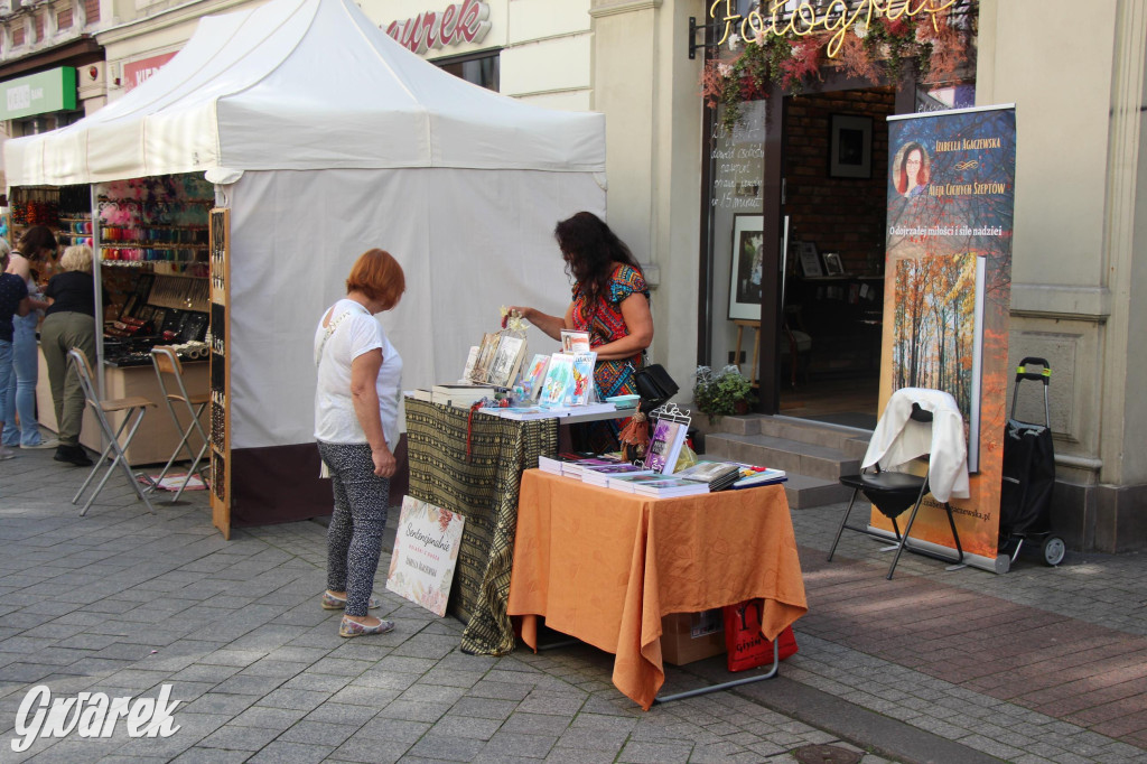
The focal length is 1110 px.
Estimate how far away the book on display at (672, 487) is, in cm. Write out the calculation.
Edges: (633, 490), (708, 483)
Physical span ≈ 28.0 cm
Span in the image = sqrt((708 - 633)^2 + (490 - 483)^2) = 75 px
Depth = focal length * physical span / span in the image = 1110 * 28.0 / 75 = 414.4 cm
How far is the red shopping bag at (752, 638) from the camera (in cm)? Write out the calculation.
Edges: (725, 645), (792, 628)
Physical span ≈ 28.0 cm
Span in the image = sqrt((792 - 725)^2 + (645 - 628)^2) = 69 px
Depth = focal length * physical span / span in the image = 1110 * 28.0 / 69 = 450.4 cm
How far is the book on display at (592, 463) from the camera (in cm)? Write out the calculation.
Edges: (561, 471), (623, 464)
Physical span ≈ 25.1 cm
Span in the image = sqrt((623 - 561)^2 + (471 - 464)^2) = 62 px
Depth = focal length * physical span / span in the image = 1110 * 25.1 / 62 = 449.4 cm
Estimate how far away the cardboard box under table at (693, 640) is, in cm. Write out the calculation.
Edges: (661, 637), (725, 637)
Physical span ≈ 26.3 cm
Span in the image = 725 - 661 = 64 px
Depth = focal length * physical span / span in the image = 1110 * 26.3 / 64 = 456.1 cm
